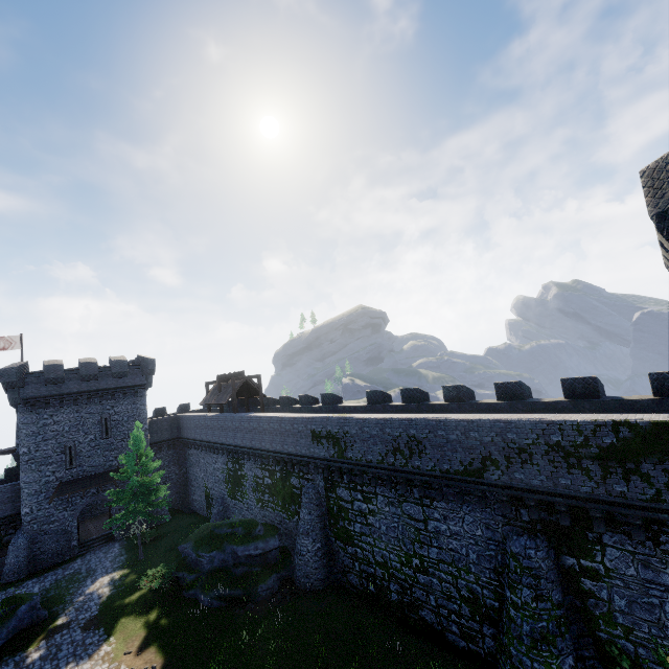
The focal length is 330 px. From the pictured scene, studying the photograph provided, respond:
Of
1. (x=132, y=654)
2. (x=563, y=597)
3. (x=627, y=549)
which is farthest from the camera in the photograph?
(x=132, y=654)

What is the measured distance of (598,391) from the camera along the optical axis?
14.4m

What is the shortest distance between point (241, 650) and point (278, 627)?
6.56 feet

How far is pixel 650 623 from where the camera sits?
10570 mm

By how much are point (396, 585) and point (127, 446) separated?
2907 centimetres

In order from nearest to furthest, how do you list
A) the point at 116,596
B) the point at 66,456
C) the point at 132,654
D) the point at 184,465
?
1. the point at 132,654
2. the point at 116,596
3. the point at 66,456
4. the point at 184,465

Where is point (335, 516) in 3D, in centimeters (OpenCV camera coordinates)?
(3, 1145, 2100)

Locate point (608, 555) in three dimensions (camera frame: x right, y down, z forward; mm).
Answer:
(9254, 7456, 11281)

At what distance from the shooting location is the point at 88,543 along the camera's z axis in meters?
30.7

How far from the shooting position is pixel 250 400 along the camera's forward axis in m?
35.7

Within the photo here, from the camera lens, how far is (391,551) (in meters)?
17.9

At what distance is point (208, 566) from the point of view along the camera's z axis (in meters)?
21.7

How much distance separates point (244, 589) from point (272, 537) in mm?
3158

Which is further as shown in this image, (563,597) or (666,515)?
(563,597)

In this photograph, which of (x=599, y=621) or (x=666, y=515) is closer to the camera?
(x=666, y=515)

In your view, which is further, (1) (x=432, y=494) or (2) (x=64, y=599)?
(2) (x=64, y=599)

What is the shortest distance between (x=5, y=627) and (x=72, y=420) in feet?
52.8

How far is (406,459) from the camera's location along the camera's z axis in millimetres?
16469

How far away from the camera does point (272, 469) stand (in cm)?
2603

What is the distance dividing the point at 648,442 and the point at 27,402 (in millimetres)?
41177

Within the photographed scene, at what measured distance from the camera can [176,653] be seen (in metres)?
16.8

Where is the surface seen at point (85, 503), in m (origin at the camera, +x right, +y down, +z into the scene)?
(-22.88, 15.50, 30.70)

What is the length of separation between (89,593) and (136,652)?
8731 mm
